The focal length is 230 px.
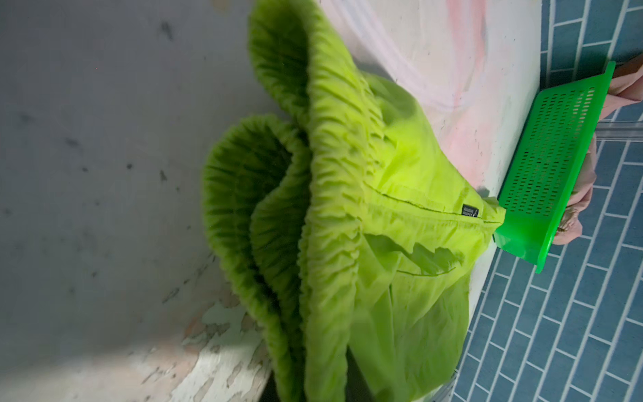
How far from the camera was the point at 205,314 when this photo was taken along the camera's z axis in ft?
0.33

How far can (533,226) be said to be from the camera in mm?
450

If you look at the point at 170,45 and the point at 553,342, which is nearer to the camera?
the point at 170,45

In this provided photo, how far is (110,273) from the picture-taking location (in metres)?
0.07

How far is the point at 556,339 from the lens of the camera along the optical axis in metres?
0.60

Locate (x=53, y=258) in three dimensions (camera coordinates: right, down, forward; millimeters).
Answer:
(-80, 16, 65)

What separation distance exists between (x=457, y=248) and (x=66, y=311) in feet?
1.25

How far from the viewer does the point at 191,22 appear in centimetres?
7.9

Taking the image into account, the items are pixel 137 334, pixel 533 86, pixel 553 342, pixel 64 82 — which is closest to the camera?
pixel 64 82

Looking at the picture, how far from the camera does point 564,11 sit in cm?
41.5

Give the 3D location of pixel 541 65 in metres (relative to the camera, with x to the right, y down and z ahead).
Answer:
(0.454, -0.261, 0.513)

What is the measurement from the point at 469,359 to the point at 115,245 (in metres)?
0.95

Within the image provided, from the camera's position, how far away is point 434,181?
0.727ft

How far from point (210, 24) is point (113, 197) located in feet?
0.21

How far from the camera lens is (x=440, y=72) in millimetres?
209

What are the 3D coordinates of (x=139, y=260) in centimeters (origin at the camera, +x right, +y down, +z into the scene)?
(-6.7, 2.0, 8.0)

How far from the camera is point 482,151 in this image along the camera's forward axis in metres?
0.37

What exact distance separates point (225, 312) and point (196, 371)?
29 mm

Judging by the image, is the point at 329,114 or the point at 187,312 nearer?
the point at 329,114

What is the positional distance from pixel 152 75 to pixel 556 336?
93.0cm

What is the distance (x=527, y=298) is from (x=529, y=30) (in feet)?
2.07

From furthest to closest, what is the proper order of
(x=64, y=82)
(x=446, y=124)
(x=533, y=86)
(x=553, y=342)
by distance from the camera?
(x=553, y=342) → (x=533, y=86) → (x=446, y=124) → (x=64, y=82)
